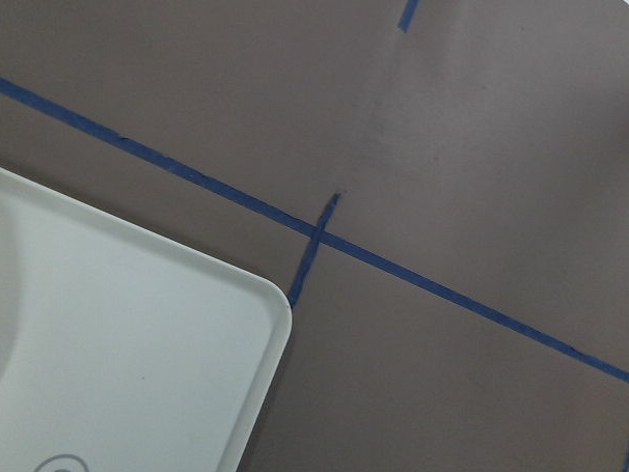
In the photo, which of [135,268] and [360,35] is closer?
[135,268]

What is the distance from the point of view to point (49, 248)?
32.5cm

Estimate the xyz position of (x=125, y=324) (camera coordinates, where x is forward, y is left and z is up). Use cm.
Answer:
(33.7, 13.2, -6.1)

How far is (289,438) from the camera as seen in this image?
0.372 meters

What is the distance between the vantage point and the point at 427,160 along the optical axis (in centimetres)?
43.5

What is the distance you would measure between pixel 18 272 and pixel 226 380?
15.9 cm

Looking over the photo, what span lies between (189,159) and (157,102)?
0.156 ft

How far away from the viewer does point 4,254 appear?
31.6 cm

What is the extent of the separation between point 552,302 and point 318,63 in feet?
1.048

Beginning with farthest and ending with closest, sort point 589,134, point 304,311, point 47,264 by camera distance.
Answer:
point 589,134, point 304,311, point 47,264

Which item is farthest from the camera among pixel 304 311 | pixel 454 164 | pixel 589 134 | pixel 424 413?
pixel 589 134

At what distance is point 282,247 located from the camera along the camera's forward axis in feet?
1.255

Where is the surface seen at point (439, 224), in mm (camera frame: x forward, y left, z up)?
(435, -113, 10)

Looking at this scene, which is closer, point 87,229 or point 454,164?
point 87,229

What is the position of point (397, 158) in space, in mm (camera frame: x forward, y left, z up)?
(425, -73, 69)

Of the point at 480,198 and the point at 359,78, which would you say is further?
the point at 480,198

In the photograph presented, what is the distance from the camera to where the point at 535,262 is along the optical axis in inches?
18.45

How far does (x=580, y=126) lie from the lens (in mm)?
504

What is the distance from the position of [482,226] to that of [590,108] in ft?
0.647

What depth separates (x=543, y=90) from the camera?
1.609 ft

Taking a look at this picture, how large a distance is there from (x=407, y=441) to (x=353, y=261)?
0.158m

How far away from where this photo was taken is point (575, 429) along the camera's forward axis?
0.469 m

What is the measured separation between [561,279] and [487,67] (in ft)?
0.726
